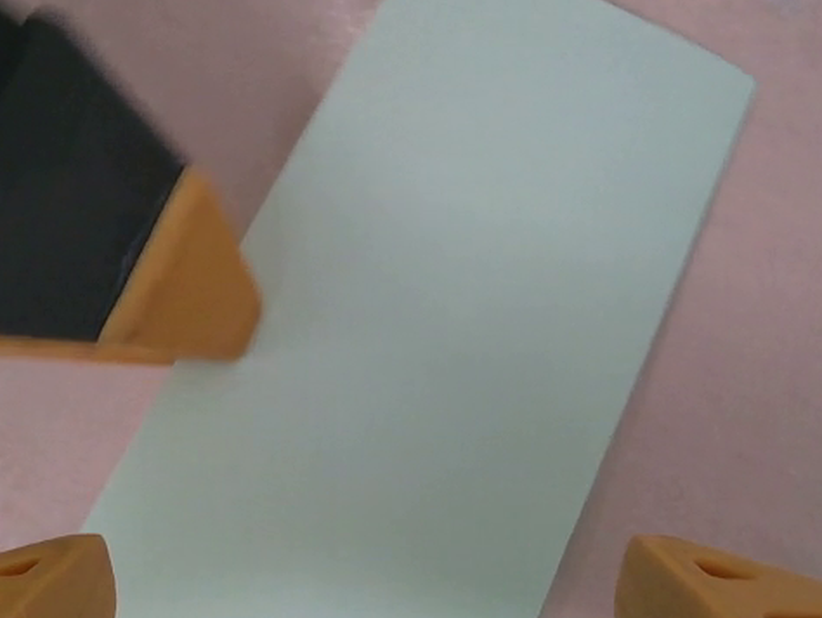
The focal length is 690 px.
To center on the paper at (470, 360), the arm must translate right.
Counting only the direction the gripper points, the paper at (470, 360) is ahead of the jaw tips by nine centimetres.
